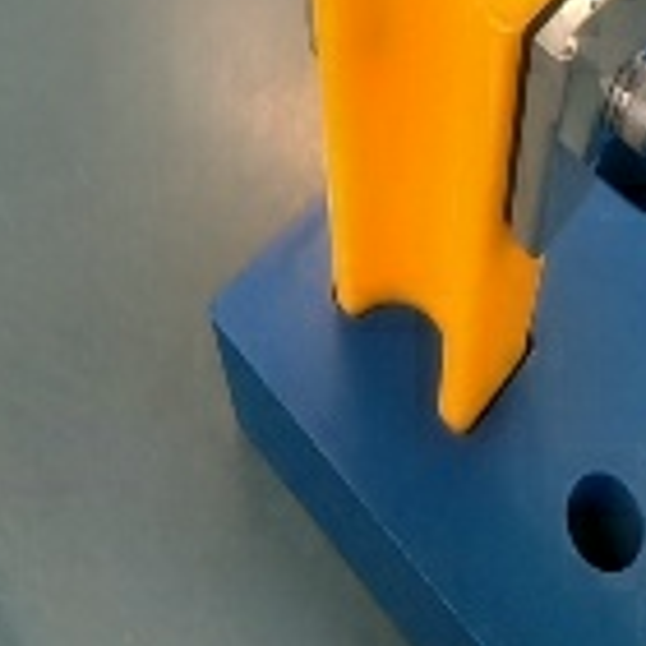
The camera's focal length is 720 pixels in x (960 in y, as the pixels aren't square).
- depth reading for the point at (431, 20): 13 cm
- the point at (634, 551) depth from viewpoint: 17 cm
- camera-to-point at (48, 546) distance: 23 cm
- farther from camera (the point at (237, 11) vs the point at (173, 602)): the point at (237, 11)
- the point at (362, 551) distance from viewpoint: 20 cm
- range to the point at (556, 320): 19 cm
